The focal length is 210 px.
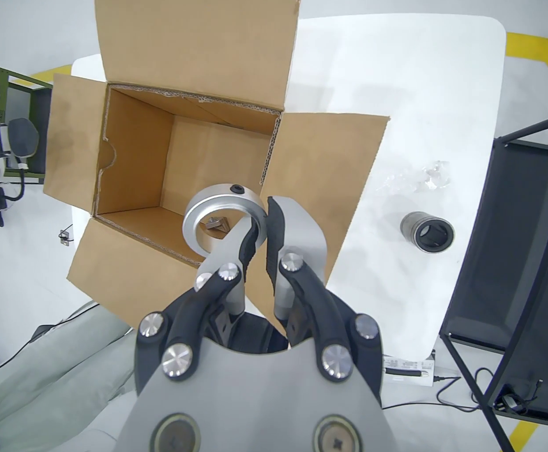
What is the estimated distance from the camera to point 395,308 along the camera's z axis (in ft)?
1.286

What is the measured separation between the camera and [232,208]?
12.3 centimetres

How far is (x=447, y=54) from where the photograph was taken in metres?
0.302

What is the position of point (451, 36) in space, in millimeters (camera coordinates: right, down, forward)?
(280, -295, 295)

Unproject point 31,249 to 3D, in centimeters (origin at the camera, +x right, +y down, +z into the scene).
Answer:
(-225.0, 22.8, 174.0)

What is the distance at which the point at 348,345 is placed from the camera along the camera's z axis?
63 mm

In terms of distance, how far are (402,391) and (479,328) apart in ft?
1.551

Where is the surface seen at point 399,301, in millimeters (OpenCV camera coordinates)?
(225, 139, 388)

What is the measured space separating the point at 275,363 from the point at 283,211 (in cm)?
6.9

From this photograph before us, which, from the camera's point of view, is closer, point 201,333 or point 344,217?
point 201,333

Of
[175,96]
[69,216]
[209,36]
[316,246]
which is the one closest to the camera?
[316,246]

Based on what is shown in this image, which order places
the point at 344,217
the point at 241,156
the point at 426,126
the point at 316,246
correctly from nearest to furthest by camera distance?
the point at 316,246
the point at 344,217
the point at 426,126
the point at 241,156

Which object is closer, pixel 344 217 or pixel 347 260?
pixel 344 217

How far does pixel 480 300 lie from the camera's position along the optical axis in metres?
0.820

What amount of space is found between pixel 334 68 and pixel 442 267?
39.0 cm

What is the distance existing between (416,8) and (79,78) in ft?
3.903

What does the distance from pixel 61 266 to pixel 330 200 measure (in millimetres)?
2360

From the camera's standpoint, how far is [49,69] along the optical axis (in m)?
1.392

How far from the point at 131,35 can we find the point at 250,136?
230 mm

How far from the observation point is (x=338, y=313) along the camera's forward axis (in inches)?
2.80

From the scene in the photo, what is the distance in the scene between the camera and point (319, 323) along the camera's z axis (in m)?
0.066

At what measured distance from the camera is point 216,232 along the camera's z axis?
0.444 m
